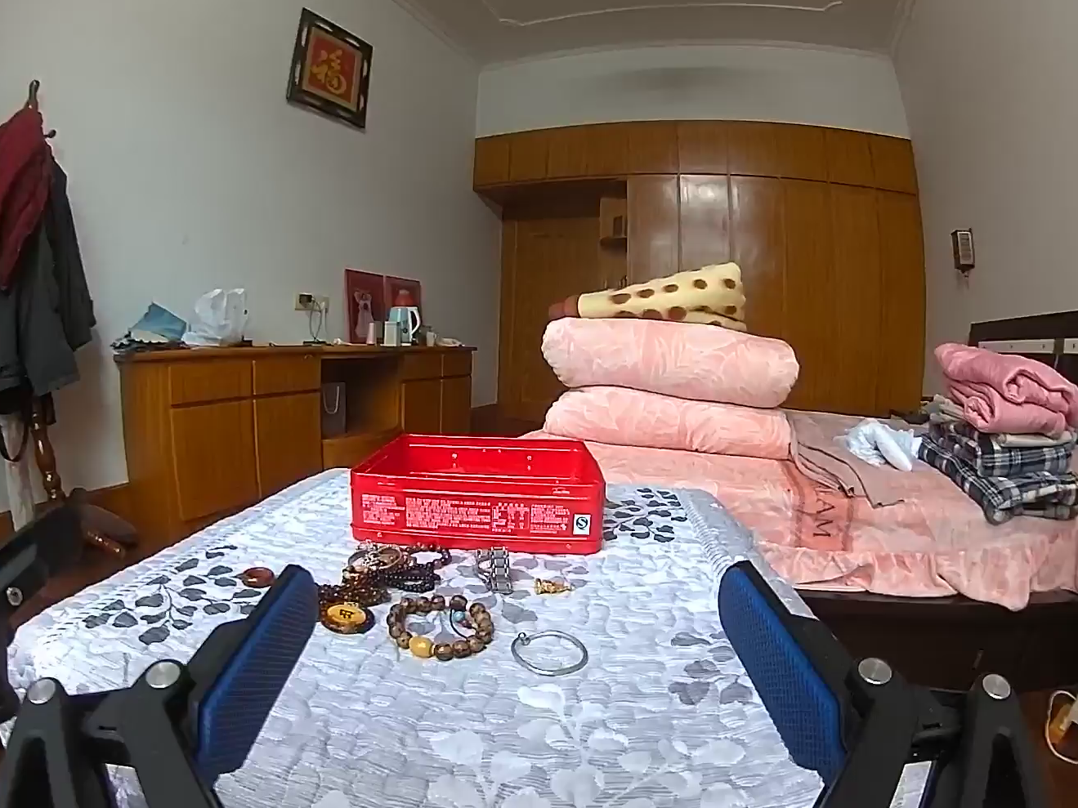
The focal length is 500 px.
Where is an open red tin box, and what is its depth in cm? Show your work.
Location: (477, 493)
Endpoints: (350, 488), (604, 499)
Apparent size = sqrt((604 - 350)^2 + (499 - 488)^2) = 254 px
True size ≈ 24.0 cm
Depth = focal length * true size / apparent size = 500 * 24.0 / 254 = 47.2 cm
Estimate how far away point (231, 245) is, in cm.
200.6
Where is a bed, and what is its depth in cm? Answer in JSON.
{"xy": [927, 521], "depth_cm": 75.9}
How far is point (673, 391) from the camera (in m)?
1.18
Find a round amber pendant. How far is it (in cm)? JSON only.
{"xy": [346, 615], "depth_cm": 31.9}
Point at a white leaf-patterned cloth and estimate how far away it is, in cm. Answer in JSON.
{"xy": [518, 766], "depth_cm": 19.4}
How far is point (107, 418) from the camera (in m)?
1.52
